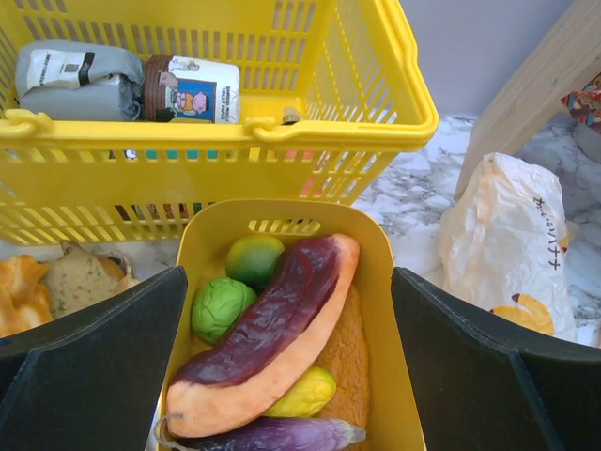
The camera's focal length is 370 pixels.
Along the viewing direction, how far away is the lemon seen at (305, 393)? 34.7 centimetres
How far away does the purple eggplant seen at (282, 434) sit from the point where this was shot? 30.8 centimetres
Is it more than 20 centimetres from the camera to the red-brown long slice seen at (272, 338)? yes
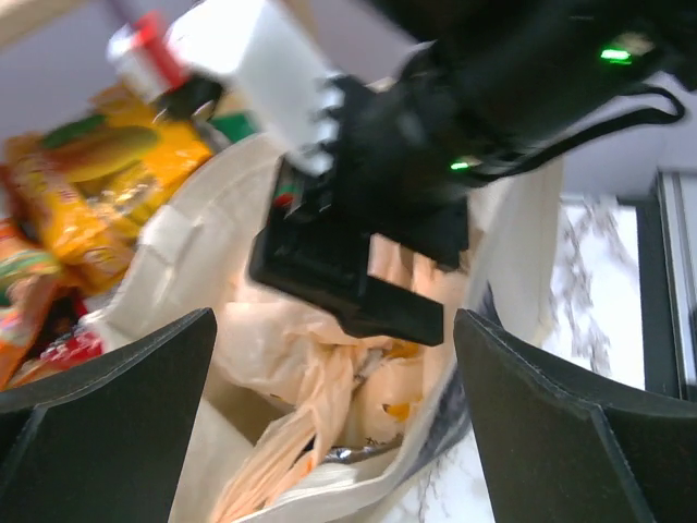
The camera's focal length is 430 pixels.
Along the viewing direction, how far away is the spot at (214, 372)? 34.3 centimetres
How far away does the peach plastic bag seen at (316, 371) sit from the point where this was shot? 33.9 centimetres
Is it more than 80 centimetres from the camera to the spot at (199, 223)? no
